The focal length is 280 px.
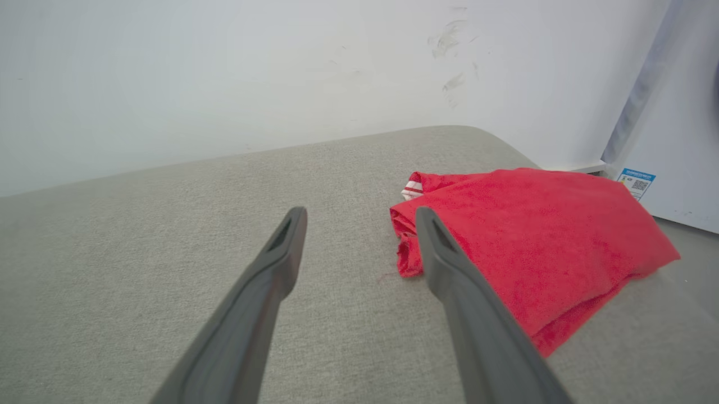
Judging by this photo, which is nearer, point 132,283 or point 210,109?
point 132,283

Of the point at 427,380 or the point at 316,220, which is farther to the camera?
the point at 316,220

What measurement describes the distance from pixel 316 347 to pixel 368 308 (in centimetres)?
4.6

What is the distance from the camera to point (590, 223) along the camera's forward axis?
216 millimetres

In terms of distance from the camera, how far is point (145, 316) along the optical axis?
0.706 feet

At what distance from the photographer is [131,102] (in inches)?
21.16

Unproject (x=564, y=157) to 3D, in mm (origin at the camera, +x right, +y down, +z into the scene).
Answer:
(587, -116, 768)

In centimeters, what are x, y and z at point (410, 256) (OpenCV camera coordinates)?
(4.1, 4.6, 21.9)

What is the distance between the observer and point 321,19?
0.504 meters

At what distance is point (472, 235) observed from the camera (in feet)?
0.717

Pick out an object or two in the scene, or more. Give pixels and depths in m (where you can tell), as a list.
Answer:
- small blue label (636, 180): 0.678 m
- white panel (674, 113)

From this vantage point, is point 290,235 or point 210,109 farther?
point 210,109

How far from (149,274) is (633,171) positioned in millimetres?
995

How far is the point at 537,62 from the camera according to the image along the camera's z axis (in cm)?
60.2

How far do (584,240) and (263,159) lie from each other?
1.327ft

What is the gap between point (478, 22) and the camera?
0.541m

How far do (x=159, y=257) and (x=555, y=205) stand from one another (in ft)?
1.212

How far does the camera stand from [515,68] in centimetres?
60.2
